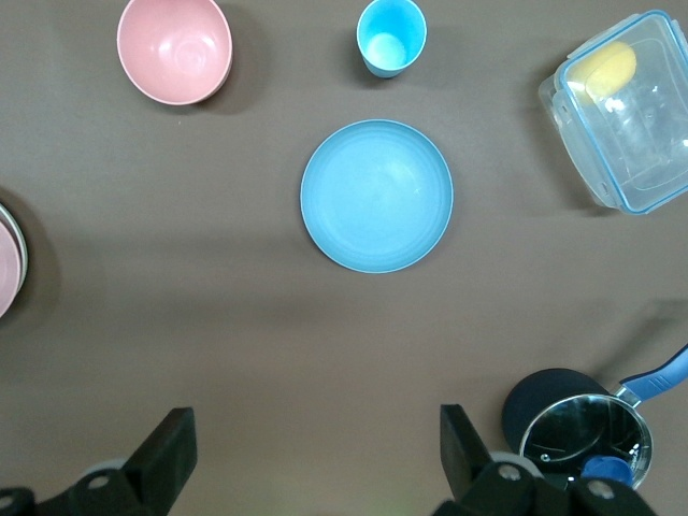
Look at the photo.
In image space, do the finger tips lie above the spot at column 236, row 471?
Yes.
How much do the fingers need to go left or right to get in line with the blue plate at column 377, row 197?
Right by 5.7 centimeters.
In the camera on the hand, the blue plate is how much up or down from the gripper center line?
Up by 9.7 centimeters.
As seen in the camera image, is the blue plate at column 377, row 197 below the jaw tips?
No.
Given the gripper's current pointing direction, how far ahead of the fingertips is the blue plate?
About 40.8 centimeters.
